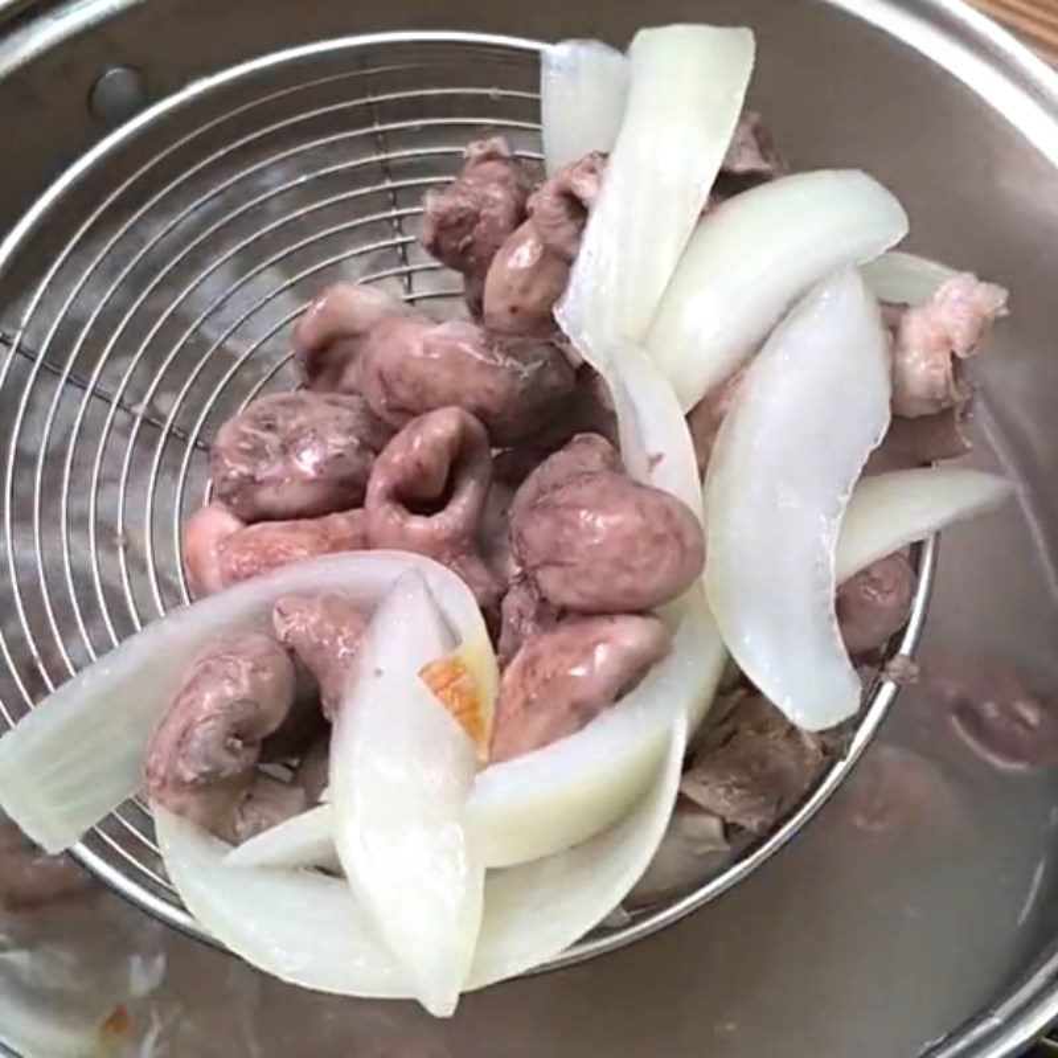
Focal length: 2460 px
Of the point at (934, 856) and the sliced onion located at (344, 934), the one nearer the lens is the sliced onion located at (344, 934).
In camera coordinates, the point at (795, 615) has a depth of 0.407 meters.
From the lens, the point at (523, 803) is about 0.395 meters away.
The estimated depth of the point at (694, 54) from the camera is 0.436 meters.
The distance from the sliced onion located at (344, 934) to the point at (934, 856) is 0.144 meters.
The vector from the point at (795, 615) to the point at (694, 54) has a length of 0.104 meters.
